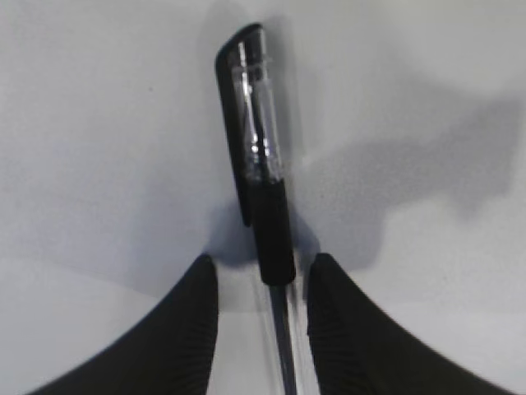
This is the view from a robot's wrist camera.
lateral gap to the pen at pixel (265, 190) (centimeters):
right: 0.1
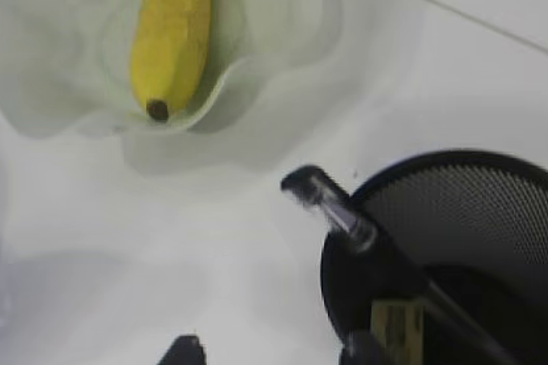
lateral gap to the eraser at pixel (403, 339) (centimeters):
right: 5.6
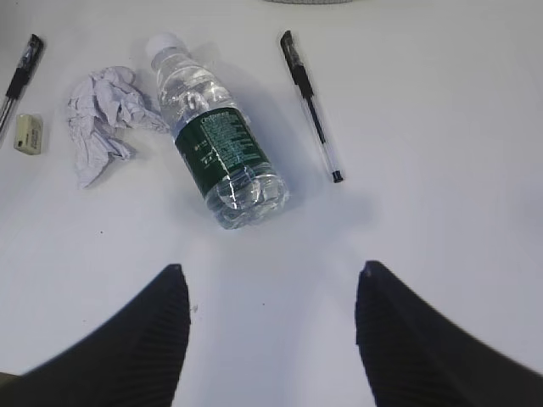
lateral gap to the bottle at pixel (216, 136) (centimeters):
left: 3.6
